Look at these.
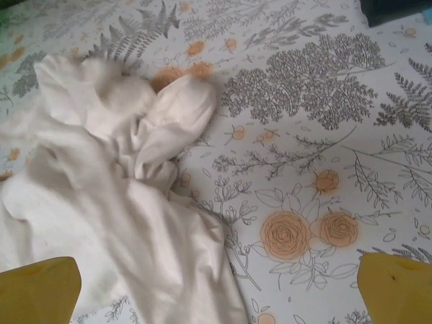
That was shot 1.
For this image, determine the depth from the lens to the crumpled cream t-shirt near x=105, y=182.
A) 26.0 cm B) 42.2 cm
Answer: A) 26.0 cm
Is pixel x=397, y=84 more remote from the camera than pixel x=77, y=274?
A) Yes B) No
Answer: A) Yes
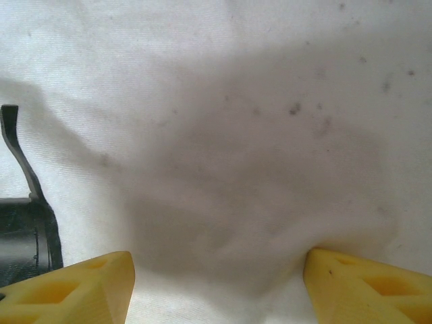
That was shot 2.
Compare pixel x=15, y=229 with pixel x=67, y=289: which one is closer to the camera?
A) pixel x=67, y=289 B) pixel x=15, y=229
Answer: A) pixel x=67, y=289
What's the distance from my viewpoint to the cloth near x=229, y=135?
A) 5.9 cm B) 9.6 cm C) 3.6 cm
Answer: B) 9.6 cm
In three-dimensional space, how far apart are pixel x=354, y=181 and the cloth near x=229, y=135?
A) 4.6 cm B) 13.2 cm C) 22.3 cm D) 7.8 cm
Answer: A) 4.6 cm
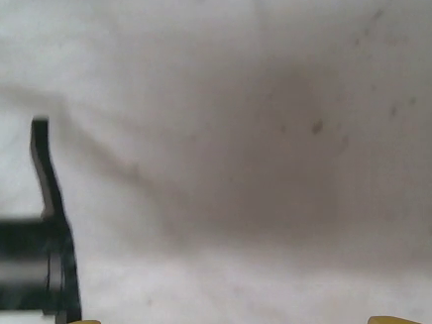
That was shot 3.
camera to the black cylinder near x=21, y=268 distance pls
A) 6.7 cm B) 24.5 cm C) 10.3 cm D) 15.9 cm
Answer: D) 15.9 cm
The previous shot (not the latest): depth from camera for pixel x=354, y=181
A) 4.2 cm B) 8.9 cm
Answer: B) 8.9 cm
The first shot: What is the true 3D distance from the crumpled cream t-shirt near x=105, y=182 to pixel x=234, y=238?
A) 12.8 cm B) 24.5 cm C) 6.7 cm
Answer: A) 12.8 cm
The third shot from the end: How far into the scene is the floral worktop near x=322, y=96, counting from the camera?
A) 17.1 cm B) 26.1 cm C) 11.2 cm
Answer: B) 26.1 cm
